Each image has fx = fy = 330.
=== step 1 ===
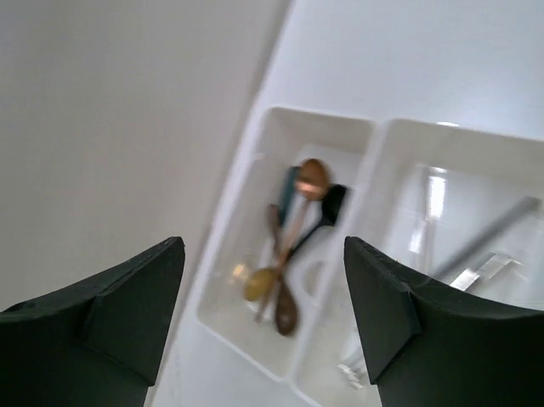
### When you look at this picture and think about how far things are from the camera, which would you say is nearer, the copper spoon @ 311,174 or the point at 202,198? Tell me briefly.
It's the copper spoon @ 311,174.

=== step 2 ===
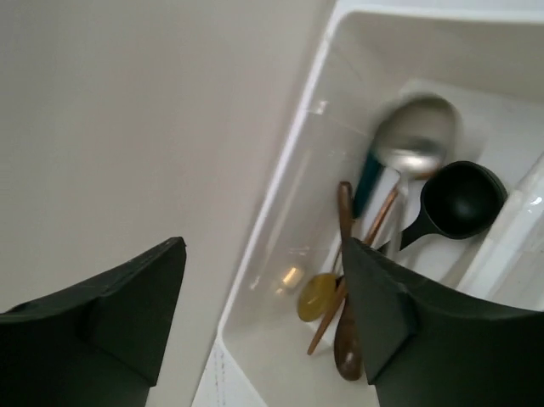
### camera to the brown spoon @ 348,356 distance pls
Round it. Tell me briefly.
Close to 27 cm.

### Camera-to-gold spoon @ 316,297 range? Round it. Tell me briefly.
Somewhere near 28 cm.

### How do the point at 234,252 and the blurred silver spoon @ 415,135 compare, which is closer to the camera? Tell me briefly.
the blurred silver spoon @ 415,135

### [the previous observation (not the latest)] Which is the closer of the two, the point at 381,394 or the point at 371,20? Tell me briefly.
Pretty sure it's the point at 381,394.

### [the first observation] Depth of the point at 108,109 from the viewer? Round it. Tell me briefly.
Maybe 34 cm.

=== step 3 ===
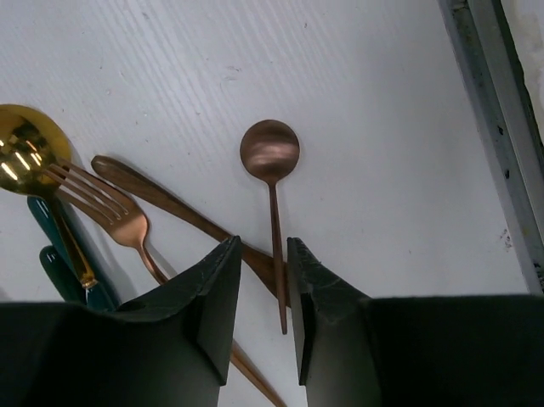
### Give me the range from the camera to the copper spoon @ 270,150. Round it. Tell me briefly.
The camera is 16 cm from the copper spoon @ 270,150.

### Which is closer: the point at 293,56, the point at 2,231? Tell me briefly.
It looks like the point at 293,56 is nearer.

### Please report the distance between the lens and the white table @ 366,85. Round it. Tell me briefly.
It's roughly 16 cm from the lens.

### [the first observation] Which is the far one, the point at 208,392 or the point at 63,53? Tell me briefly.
Farther: the point at 208,392

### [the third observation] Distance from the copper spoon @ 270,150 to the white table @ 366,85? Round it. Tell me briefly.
6 cm

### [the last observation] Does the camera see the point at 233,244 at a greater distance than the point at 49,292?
No.

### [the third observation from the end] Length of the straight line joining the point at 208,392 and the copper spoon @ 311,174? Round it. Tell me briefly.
Around 33 cm, point to point.

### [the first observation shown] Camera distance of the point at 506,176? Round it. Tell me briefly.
It's roughly 31 cm from the lens.

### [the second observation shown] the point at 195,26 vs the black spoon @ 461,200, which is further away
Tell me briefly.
The more distant is the point at 195,26.

